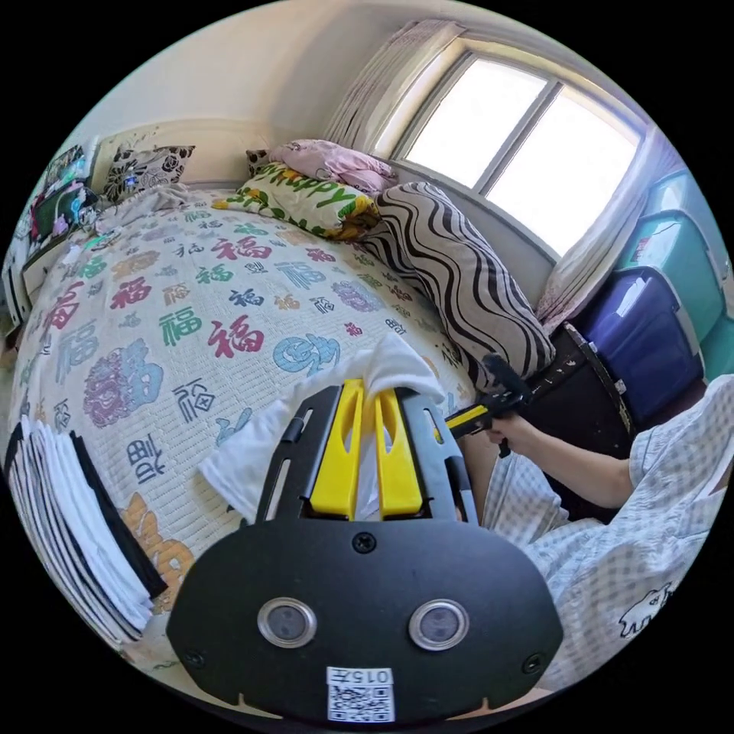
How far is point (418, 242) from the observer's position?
2.408 ft

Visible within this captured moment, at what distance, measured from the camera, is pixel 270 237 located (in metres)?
0.726

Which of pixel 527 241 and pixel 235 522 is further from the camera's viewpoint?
pixel 527 241

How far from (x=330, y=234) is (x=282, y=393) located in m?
0.911

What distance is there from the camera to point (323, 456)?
77mm

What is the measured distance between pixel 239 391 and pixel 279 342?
0.470 feet

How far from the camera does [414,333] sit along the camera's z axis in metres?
0.706

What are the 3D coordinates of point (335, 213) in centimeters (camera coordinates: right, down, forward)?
(-16.4, -75.2, 83.0)

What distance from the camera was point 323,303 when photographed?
58.5cm

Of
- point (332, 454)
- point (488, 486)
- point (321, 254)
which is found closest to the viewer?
point (332, 454)

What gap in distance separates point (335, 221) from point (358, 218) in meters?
0.242

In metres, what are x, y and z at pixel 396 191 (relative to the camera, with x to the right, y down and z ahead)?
(0.122, -0.866, 0.792)

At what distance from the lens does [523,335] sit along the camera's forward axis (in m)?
0.614

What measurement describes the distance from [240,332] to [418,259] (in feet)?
2.222

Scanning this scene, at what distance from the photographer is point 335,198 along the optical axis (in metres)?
0.834

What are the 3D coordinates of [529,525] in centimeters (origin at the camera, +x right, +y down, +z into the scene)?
(29.8, 28.2, 27.7)

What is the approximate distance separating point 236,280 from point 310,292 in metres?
0.215

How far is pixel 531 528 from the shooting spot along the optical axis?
0.886ft

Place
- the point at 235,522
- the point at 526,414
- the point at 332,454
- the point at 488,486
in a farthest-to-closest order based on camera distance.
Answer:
the point at 526,414 > the point at 488,486 > the point at 235,522 > the point at 332,454

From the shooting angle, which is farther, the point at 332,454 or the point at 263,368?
the point at 263,368

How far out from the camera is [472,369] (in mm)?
698

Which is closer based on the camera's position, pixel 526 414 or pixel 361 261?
pixel 526 414

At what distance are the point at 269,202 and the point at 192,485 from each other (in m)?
1.304
